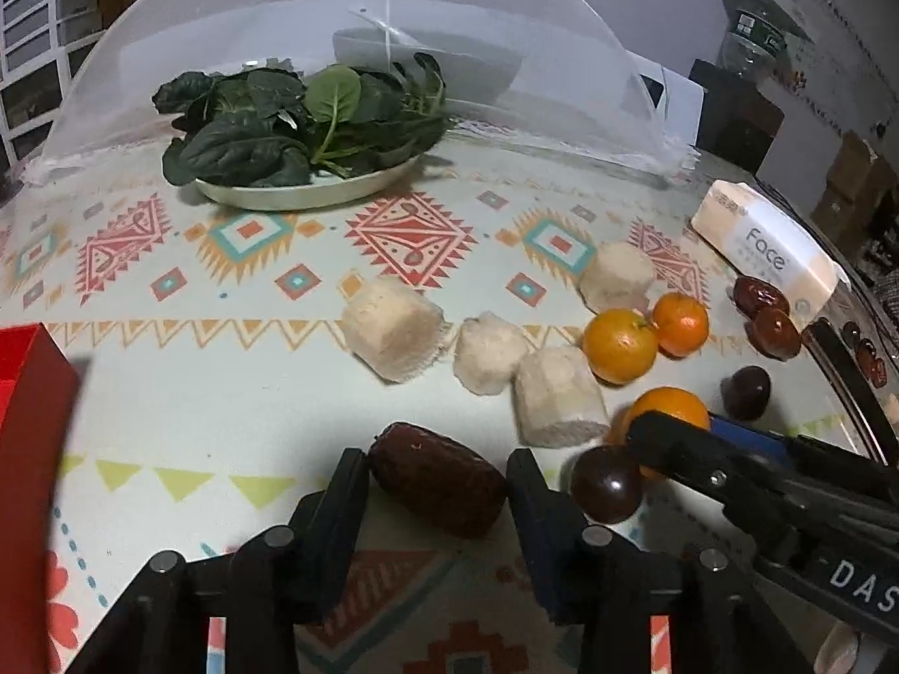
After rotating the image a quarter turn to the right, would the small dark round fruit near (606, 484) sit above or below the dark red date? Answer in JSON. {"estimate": "below"}
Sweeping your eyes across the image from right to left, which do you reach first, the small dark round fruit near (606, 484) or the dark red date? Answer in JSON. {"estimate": "the small dark round fruit"}
